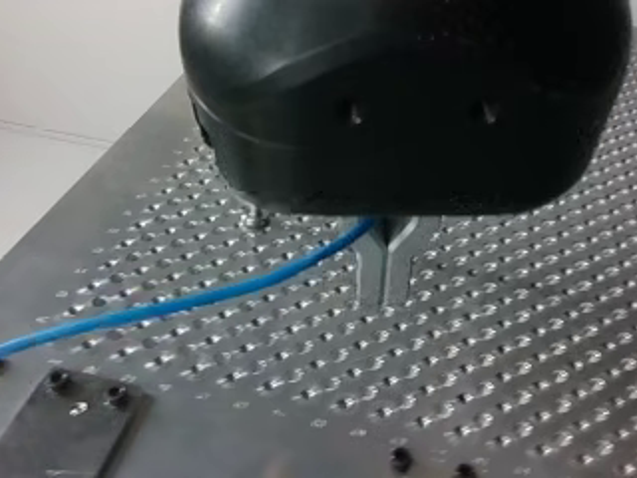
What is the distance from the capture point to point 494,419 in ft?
1.004

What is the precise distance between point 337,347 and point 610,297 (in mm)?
182

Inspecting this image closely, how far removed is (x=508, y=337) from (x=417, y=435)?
3.61 inches

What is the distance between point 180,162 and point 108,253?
111 mm

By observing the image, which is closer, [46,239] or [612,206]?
[46,239]

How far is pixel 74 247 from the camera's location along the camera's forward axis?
1.259 ft

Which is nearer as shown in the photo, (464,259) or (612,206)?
(464,259)

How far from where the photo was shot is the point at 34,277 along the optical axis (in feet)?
1.185

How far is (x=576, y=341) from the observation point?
354 millimetres

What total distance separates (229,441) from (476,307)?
0.170 m

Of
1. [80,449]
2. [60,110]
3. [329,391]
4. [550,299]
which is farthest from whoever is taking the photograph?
[60,110]

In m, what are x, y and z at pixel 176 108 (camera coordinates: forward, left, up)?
(0.529, 0.122, 0.112)

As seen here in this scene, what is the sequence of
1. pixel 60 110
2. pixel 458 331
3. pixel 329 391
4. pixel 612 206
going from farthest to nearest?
pixel 60 110 → pixel 612 206 → pixel 458 331 → pixel 329 391

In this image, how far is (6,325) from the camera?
0.333m

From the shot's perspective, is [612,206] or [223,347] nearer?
[223,347]

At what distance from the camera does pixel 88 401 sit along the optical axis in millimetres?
295

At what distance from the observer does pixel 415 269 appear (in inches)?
15.37

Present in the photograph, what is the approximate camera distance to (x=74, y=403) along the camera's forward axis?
11.55 inches

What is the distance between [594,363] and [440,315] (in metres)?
0.089

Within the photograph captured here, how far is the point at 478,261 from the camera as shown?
400 mm

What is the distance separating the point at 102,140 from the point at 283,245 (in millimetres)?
1442

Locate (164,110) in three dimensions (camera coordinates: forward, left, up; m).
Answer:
(0.526, 0.132, 0.110)

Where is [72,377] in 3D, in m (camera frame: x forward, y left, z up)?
(0.304, 0.122, -0.069)
